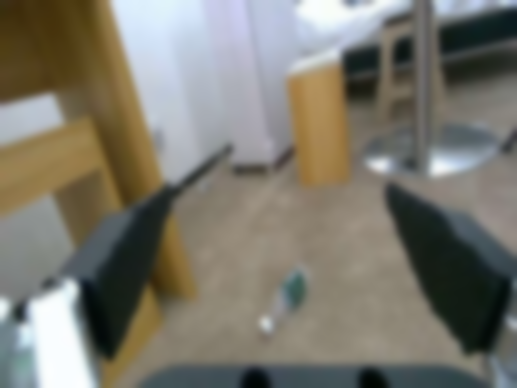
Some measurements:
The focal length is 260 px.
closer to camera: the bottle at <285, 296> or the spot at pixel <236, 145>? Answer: The bottle at <285, 296>
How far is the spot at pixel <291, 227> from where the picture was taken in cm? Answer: 101.7 cm
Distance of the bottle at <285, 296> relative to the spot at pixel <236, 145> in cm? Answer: 98.8 cm
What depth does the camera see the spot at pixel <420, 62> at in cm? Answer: 111.2 cm
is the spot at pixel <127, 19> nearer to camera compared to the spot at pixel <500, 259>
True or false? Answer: False
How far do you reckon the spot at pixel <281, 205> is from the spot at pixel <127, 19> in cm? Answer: 109.2 cm
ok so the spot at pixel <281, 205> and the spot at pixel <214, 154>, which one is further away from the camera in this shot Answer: The spot at pixel <214, 154>
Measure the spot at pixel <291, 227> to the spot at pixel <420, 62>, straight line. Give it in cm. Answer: 77.6 cm
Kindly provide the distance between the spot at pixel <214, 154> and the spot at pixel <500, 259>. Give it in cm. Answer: 190.9 cm
